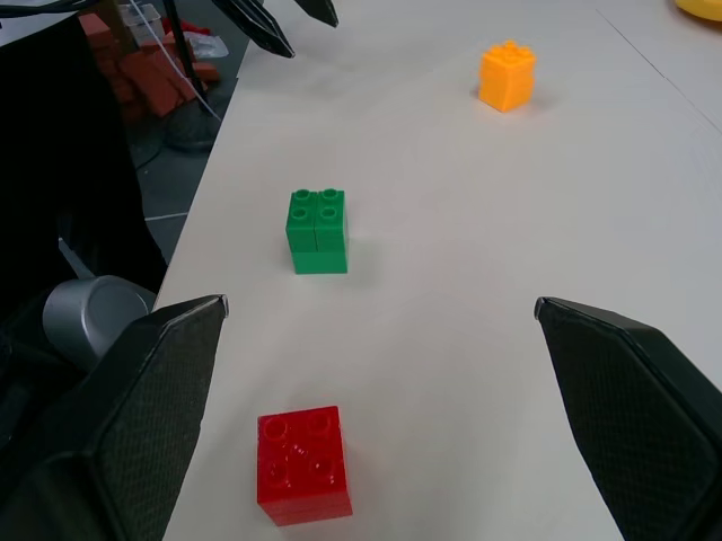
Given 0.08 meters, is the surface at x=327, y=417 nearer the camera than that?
no
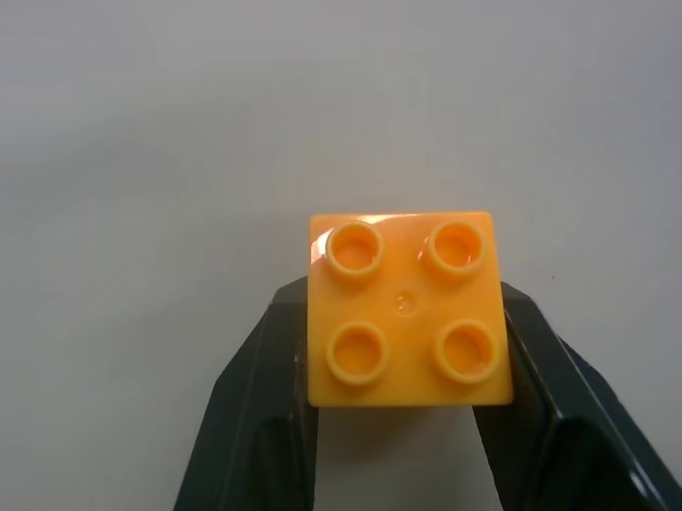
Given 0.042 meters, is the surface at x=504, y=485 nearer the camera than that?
no
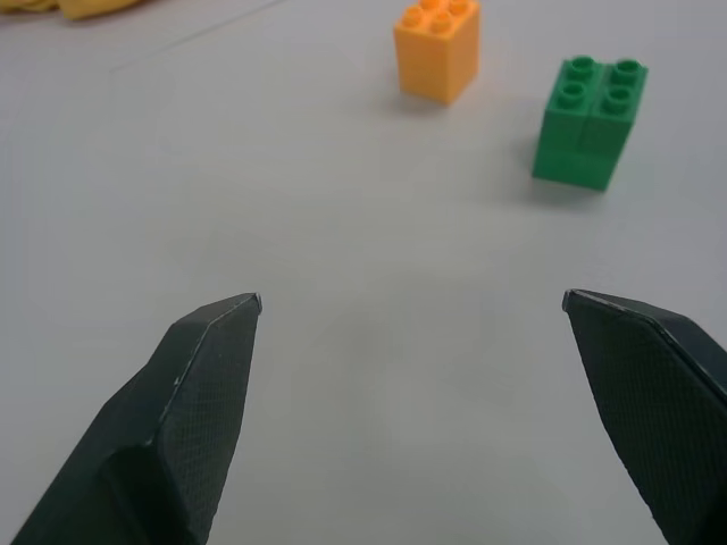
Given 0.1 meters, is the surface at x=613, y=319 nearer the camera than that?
yes
